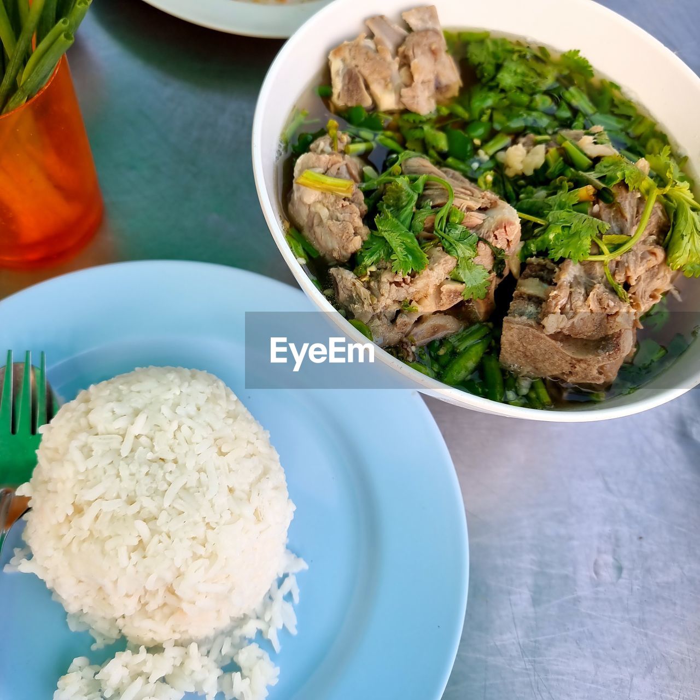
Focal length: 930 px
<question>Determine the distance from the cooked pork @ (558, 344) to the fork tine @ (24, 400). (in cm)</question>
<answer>Roughly 24.9 centimetres</answer>
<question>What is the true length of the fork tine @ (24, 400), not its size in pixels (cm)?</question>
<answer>Roughly 3.9 centimetres</answer>
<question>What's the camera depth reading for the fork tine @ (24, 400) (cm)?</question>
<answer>Roughly 43.0 centimetres</answer>
